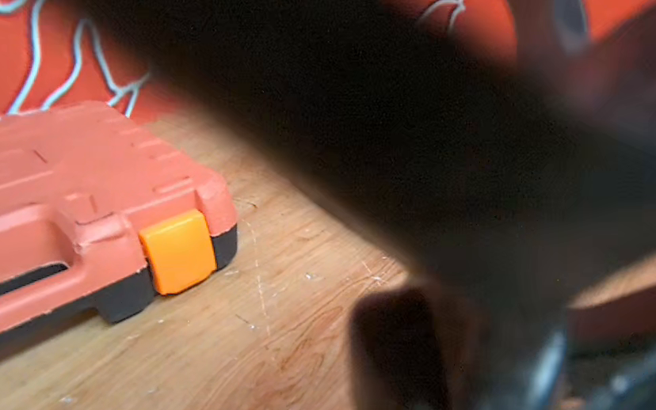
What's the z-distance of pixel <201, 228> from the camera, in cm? 33.5 cm.
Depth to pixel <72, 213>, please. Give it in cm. 31.6 cm.
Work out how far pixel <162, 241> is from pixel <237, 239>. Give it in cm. 5.2 cm.
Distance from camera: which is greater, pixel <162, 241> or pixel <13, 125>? Pixel <13, 125>.
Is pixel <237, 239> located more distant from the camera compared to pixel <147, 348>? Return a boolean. True
